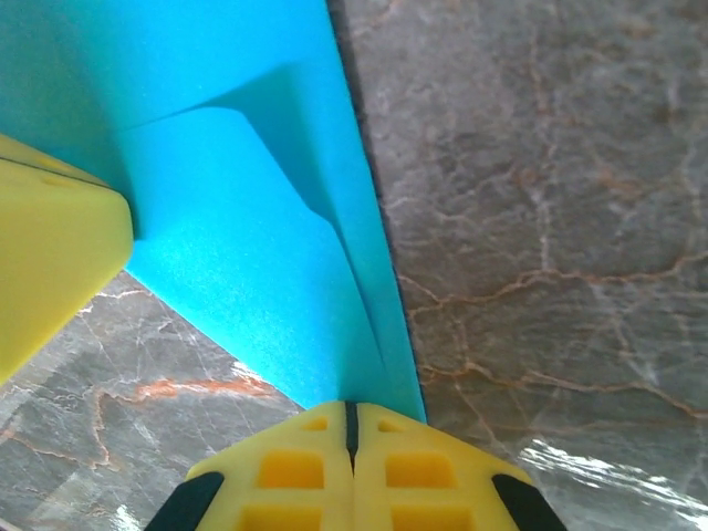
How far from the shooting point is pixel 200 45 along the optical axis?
6.7 cm

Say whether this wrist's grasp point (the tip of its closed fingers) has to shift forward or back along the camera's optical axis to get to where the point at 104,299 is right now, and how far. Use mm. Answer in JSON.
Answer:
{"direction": "forward", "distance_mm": 19}

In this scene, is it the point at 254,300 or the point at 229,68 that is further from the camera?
the point at 254,300

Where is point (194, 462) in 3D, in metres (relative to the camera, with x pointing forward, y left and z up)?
(0.134, 0.051, -0.063)

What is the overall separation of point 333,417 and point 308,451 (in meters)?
0.013

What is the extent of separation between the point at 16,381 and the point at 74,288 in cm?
12.1

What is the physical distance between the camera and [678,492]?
2.77 inches

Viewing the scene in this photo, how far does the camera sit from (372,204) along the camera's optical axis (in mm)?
68

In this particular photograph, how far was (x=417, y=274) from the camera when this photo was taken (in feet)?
0.234

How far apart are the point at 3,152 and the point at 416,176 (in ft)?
0.249

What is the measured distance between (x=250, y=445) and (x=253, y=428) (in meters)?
0.044

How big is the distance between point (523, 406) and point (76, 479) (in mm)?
199

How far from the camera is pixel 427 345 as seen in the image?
0.077 metres

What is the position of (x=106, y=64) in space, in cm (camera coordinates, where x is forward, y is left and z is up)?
(7.6, 4.5, 3.5)

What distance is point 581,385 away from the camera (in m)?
0.069

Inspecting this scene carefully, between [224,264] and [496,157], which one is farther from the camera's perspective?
[224,264]

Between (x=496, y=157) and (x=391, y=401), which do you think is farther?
(x=391, y=401)

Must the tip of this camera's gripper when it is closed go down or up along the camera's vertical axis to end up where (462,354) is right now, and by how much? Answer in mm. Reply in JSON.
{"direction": "up", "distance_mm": 19}

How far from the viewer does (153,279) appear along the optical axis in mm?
99

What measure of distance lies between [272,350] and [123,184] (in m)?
0.046

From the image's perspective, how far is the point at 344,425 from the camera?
7.9 centimetres

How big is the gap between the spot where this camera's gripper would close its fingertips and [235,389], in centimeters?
3.4

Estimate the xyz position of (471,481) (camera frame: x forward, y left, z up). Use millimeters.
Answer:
(61, -16, -31)

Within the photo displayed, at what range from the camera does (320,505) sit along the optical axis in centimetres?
5.6

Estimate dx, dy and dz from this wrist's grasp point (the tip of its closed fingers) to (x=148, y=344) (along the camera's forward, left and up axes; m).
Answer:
(0.020, 0.056, 0.013)
